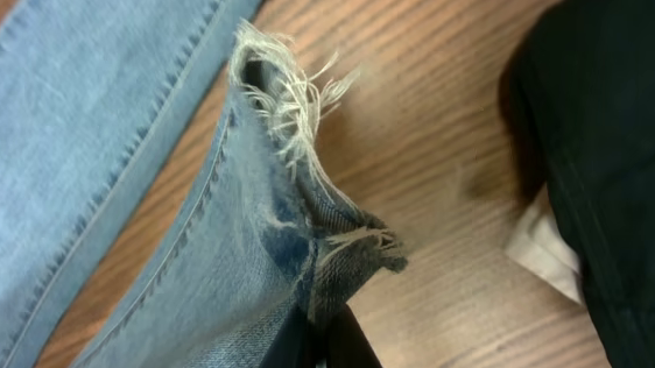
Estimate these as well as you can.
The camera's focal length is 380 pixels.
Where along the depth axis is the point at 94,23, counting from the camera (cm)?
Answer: The camera is 26.6 centimeters from the point at 94,23.
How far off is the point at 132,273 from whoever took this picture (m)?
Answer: That's 0.302 meters.
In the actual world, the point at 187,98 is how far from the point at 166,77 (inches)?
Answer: Straight line: 0.8 inches.
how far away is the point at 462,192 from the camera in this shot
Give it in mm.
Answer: That's 261 millimeters.
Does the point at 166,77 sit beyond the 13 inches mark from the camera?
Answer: No
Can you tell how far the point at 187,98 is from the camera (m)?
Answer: That's 0.270 meters.
